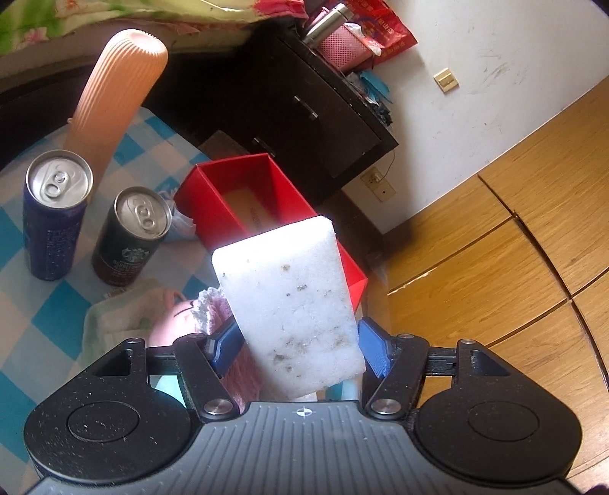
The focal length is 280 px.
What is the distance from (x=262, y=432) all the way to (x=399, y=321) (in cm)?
98.2

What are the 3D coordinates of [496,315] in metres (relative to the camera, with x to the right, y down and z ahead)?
(0.537, 0.165, 0.655)

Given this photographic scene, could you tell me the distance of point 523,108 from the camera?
0.88 metres

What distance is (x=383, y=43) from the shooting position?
2.744ft

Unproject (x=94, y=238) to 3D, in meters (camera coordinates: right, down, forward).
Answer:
(-0.220, -0.020, 0.238)

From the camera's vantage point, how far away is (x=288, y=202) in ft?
1.59

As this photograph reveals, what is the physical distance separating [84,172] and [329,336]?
0.19m

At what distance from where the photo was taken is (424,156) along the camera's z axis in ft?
3.80

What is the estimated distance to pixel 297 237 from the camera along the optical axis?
121 millimetres

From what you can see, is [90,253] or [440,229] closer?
[90,253]

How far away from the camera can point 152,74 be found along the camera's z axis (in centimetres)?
16.5

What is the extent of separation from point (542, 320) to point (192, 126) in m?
1.19

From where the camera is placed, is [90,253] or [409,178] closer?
[90,253]

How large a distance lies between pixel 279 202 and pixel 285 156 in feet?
1.43

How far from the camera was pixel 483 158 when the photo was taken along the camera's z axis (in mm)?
1085

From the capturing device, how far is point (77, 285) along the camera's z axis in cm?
20.4

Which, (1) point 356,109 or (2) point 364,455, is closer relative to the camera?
(2) point 364,455

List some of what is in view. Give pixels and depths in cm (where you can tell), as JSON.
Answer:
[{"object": "blue checked tablecloth", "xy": [34, 305]}, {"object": "ribbed orange tube", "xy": [110, 91], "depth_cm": 15.2}, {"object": "dark drawer cabinet", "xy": [305, 107], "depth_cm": 74.8}, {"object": "open red box", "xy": [213, 202], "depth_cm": 32.0}, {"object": "white sponge block", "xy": [289, 301], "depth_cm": 12.4}]
